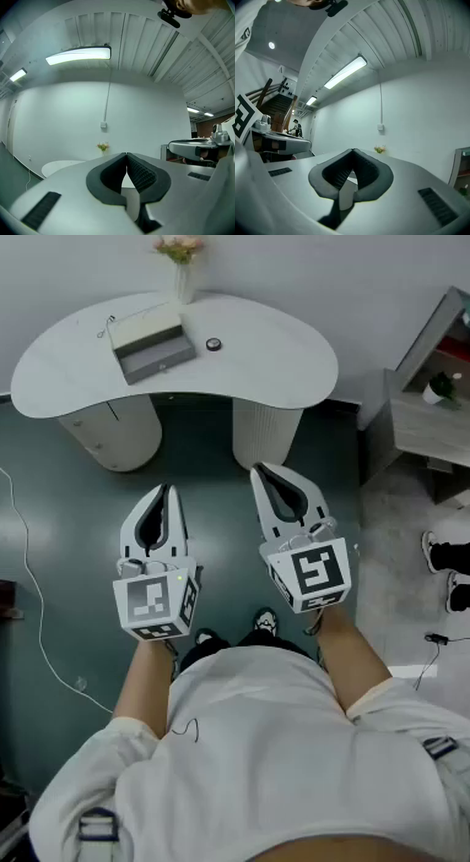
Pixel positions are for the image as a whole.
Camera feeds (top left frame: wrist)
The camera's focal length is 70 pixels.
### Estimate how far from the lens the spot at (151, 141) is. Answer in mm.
1062 mm

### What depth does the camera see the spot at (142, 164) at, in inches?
2.7 in

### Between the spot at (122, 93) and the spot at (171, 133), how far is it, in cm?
124.4 cm

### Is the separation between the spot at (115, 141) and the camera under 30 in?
no

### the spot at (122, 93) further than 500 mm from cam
yes

